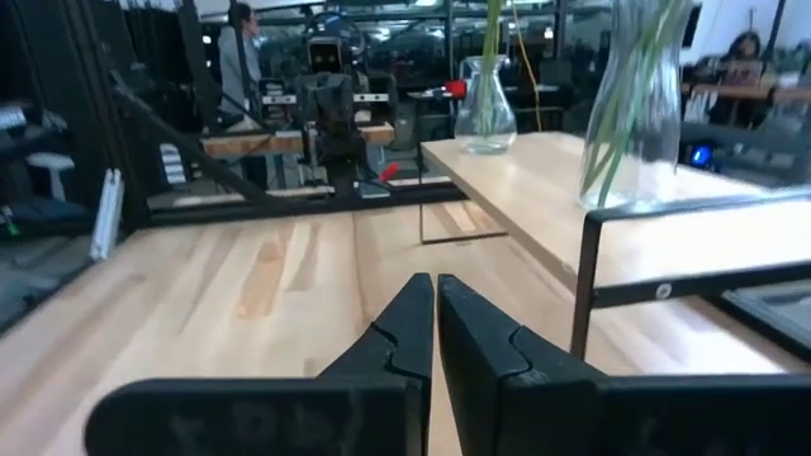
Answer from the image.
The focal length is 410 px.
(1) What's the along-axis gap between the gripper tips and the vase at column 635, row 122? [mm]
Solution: 149 mm
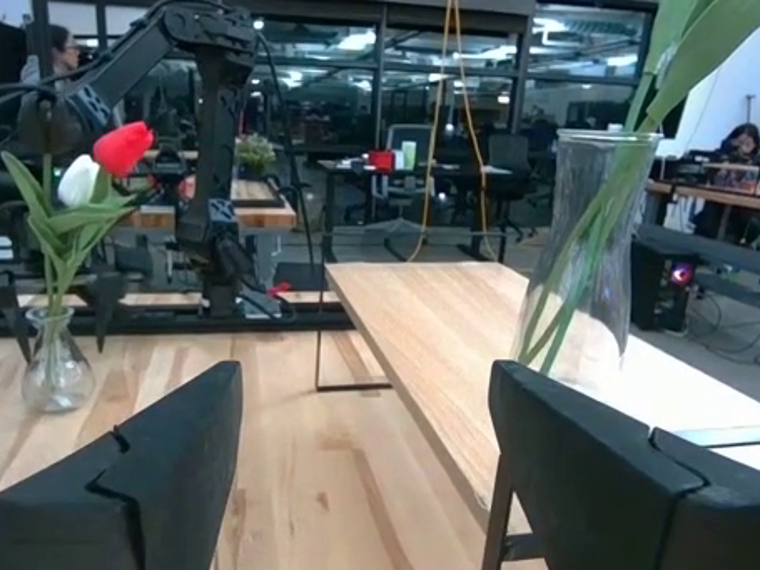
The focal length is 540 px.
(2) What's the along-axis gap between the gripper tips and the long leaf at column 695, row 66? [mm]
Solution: 148 mm
